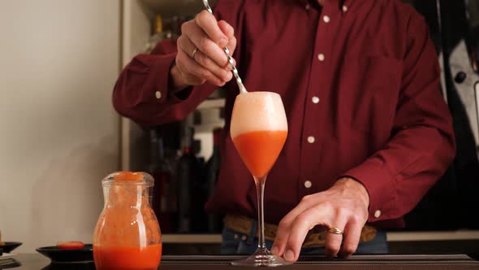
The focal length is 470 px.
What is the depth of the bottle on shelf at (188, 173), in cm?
169.2
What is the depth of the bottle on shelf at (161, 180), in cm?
174.5
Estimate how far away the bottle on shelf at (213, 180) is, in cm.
169.8
